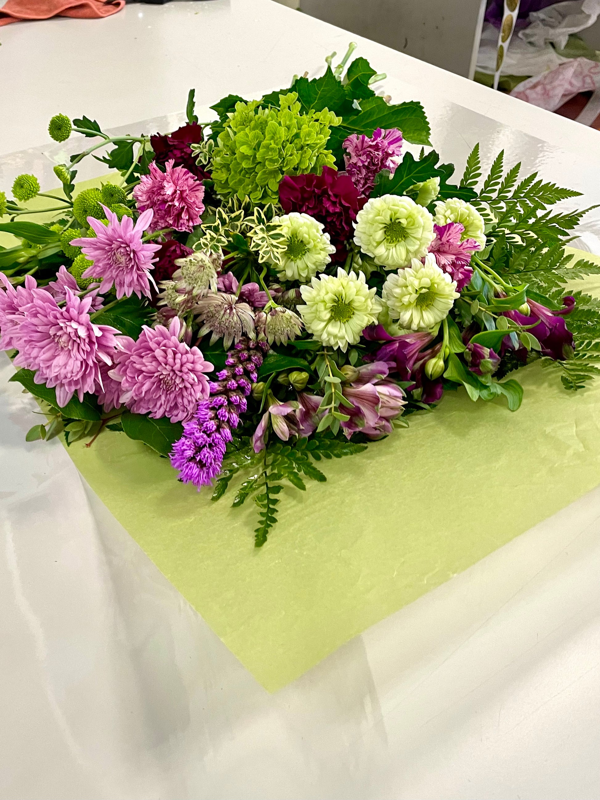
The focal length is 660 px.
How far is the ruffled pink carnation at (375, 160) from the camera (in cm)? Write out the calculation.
Edge pixels: (366, 136), (366, 197)
Physical span ≈ 5.8 cm
Span in pixels = 197 - 136 = 61 px
Distance from the camera = focal length × physical span / span in pixels = 660 × 5.8 / 61 = 62.8 cm
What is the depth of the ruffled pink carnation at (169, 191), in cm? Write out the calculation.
Edge pixels: (170, 159), (170, 227)
Physical span ≈ 6.0 cm
Span in pixels = 227 - 159 = 68 px
Distance from the camera = focal length × physical span / span in pixels = 660 × 6.0 / 68 = 58.2 cm
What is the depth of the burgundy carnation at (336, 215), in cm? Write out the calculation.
Edge pixels: (279, 183), (347, 254)
Physical span ≈ 8.4 cm
Span in pixels = √((347 - 279)² + (254 - 183)²) = 98 px
Distance from the camera = focal length × physical span / span in pixels = 660 × 8.4 / 98 = 56.6 cm
